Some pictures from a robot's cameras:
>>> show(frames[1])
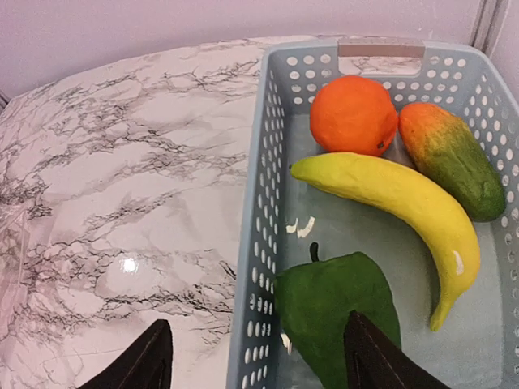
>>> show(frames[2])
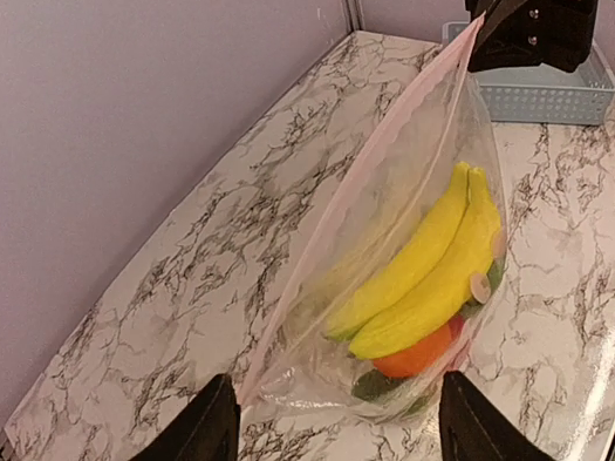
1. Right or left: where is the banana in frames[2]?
Right
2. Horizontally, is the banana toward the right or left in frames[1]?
Right
